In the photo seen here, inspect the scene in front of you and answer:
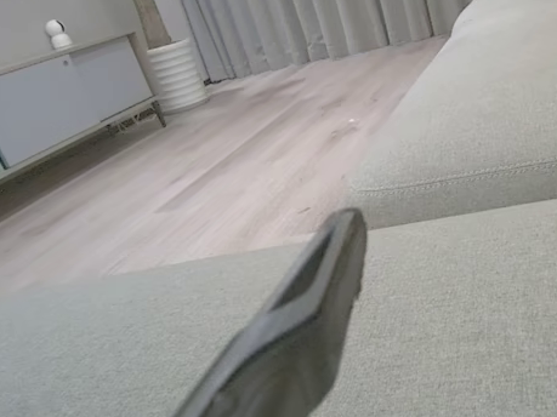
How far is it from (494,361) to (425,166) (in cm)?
42.2

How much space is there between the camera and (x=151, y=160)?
2752 millimetres

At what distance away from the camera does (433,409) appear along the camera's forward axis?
26.8cm

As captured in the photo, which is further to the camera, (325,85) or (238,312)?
(325,85)

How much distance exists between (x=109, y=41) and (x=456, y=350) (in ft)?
10.026

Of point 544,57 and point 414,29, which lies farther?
point 414,29

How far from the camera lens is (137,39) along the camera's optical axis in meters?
3.317

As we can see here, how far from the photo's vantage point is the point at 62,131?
281.7cm

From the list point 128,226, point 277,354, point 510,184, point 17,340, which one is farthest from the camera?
point 128,226

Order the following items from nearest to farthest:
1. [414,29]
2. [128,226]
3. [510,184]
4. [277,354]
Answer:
[277,354] < [510,184] < [128,226] < [414,29]

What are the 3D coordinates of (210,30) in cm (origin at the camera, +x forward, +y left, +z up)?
(431.9, 43.7, 120.0)

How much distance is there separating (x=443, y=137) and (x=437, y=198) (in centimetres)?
9.3

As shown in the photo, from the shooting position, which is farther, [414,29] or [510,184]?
[414,29]

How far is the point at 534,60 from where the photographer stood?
0.843 metres

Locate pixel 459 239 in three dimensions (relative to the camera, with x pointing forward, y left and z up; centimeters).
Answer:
(41.4, -12.5, -2.3)

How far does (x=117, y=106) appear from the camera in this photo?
311.5 cm

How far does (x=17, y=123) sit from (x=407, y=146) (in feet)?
7.315

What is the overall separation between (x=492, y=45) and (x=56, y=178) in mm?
2320

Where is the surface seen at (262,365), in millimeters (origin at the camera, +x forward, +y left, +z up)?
(81, 2, -20)

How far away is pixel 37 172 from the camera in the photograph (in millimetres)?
3239

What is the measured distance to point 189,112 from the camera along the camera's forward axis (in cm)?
363.9

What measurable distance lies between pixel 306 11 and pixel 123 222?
2397 mm

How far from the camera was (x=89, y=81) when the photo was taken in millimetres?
2974
